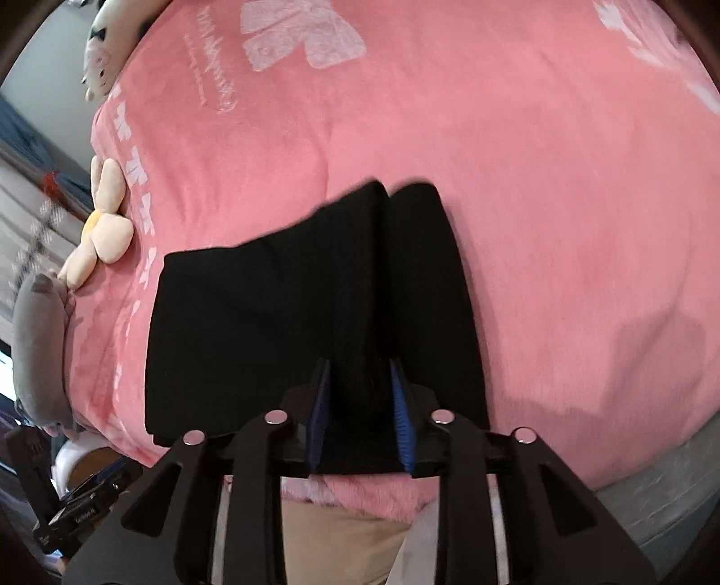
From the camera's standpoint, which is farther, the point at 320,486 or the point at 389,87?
the point at 389,87

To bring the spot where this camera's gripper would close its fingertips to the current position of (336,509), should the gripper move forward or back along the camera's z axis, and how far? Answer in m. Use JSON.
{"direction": "forward", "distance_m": 0.030}

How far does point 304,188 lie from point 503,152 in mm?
268

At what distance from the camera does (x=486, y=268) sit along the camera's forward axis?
149mm

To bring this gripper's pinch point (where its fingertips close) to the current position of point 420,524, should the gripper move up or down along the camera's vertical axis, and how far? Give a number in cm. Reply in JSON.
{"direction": "down", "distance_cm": 10.3}

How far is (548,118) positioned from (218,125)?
53.8cm

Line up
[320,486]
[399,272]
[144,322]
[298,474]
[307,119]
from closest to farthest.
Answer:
[298,474], [399,272], [320,486], [307,119], [144,322]

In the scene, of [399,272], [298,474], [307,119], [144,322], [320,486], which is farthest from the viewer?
[144,322]

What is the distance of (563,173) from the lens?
0.137 meters

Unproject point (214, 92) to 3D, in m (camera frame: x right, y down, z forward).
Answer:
(-0.287, -0.407, 0.379)

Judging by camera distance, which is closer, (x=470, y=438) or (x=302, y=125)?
(x=470, y=438)

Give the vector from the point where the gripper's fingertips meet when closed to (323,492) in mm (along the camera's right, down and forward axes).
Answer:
(-27, 103, 32)

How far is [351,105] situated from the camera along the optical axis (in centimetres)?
34.5

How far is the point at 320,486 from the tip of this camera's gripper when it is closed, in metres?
0.107

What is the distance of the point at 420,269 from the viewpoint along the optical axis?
0.445 ft

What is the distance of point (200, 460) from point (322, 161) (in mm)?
393

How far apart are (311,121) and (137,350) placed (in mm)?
542

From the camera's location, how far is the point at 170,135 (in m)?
0.438

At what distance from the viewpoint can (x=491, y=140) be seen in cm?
18.1

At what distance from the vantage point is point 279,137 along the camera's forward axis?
0.400 metres

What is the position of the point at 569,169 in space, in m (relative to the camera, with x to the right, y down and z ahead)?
(0.144, -0.088, 0.135)

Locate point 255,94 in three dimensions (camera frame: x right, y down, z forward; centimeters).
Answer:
(-18.9, -36.6, 37.5)

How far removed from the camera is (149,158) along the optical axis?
48.0 centimetres

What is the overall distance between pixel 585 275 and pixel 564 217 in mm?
41

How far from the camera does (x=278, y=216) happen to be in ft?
1.137

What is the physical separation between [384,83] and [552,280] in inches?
14.22

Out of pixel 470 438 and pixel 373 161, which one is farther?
pixel 373 161
